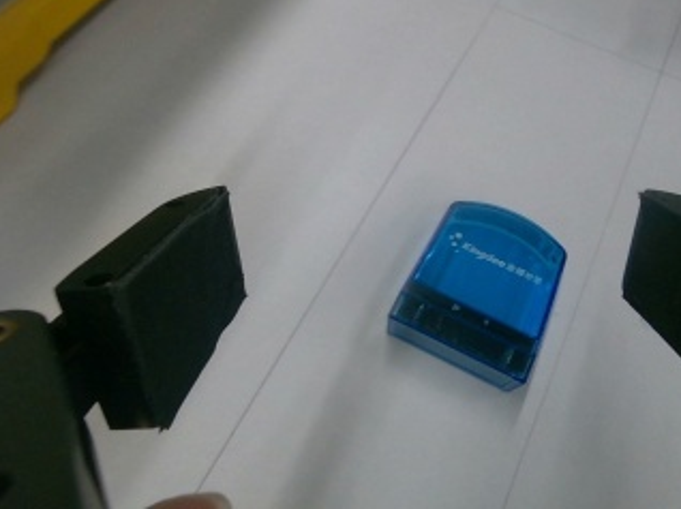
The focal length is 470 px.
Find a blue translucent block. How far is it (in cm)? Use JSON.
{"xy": [474, 304], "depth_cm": 15.8}
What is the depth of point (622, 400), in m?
0.168
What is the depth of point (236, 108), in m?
0.211
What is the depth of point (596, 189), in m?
0.204
